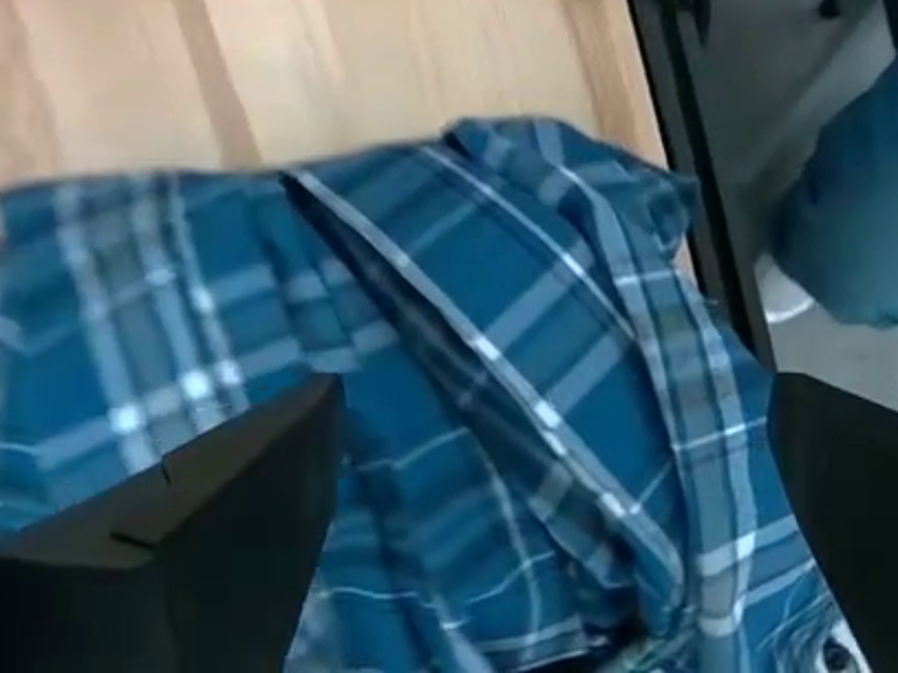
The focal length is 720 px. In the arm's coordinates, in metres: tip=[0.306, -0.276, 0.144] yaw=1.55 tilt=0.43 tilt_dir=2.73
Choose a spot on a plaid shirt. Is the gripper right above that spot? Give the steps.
Plaid shirt: pixel (446, 268)
Where the gripper would land: (505, 384)
Gap right in the picture ≈ -0.011 m
Gap up in the picture ≈ 0.024 m
Picture right, in the arm's axes = (cos(yaw), sin(yaw)) = (cos(1.55), sin(1.55)) = (0.021, 1.000)
Picture up, in the arm's axes = (-sin(yaw), cos(yaw)) = (-1.000, 0.021)
Move = gap right × picture right + gap up × picture up = -0.011 × (0.021, 1.000) + 0.024 × (-1.000, 0.021) = (-0.024, -0.010) m
Target = tip + move = (0.306, -0.276) + (-0.024, -0.010) = (0.282, -0.286) m
Length of the move = √((-0.024)² + (-0.010)²) = 0.026 m
Lined up (within 0.02 m)? 0.026 ≥ 0.02, so no
